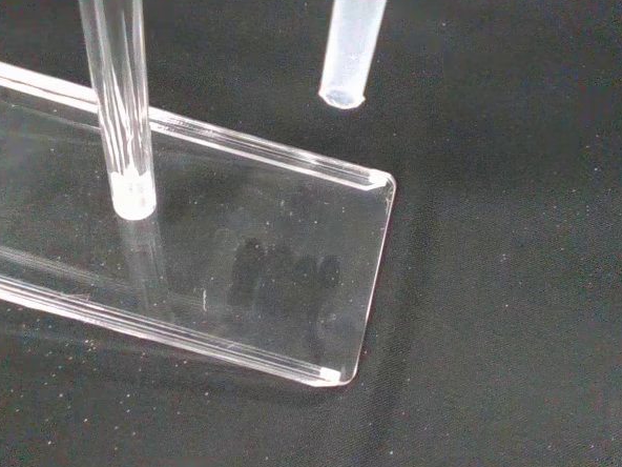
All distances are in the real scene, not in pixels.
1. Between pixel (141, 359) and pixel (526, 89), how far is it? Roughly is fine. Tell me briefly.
I get 0.21 metres.
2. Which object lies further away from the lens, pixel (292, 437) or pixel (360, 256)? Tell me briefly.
It's pixel (360, 256).
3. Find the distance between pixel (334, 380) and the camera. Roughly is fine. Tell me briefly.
0.23 metres or so.
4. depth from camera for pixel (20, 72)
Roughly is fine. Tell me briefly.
The camera is 0.30 metres from pixel (20, 72).
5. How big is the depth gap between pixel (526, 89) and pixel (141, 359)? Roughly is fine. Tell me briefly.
That's about 0.08 metres.
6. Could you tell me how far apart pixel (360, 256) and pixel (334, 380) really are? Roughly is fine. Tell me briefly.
My estimate is 0.05 metres.
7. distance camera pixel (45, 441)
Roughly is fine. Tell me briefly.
I'd estimate 0.22 metres.
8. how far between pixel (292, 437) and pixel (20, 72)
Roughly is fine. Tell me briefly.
That's roughly 0.21 metres.
